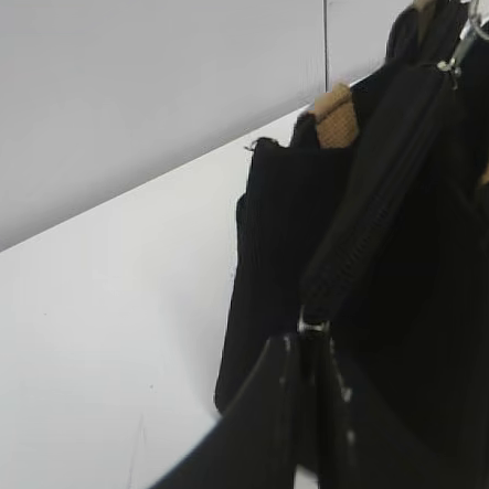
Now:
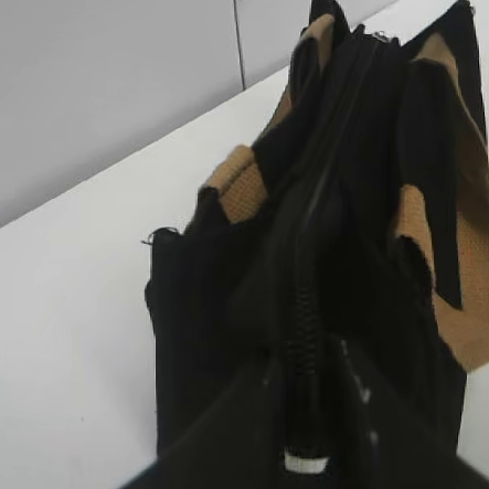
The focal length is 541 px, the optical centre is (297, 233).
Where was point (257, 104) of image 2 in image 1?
hidden
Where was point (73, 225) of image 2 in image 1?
[161, 205]
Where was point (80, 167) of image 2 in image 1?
[170, 154]
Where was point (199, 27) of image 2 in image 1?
[290, 27]
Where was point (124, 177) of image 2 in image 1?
[209, 165]
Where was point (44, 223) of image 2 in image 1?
[135, 201]
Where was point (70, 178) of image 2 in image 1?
[161, 164]
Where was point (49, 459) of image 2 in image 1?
[122, 410]
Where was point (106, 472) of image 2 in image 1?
[173, 428]
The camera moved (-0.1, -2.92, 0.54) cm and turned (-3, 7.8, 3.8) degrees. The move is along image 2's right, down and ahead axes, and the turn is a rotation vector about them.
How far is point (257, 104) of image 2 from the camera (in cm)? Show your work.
Match in image 1: hidden, so can't triangulate
Depth by eye ≈ 51.0 cm
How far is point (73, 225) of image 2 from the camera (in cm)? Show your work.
Match in image 1: (161, 205)
Lens distortion: small
Corrected for the turn = (161, 205) rotated by (3, -7.8, -3.8) degrees = (76, 187)
Parallax in y = 187 - 225 = -38 px
Pixels from centre = 187 - 233 = -46 px
Depth = (focal length × move down - pixels from centre × move ahead) / parallax = (541 × (-2.92) - (-46) × 0.54) / (-38) = (-1579.72 - (-24.84)) / (-38) = -1554.88 / (-38) = 40.9 cm
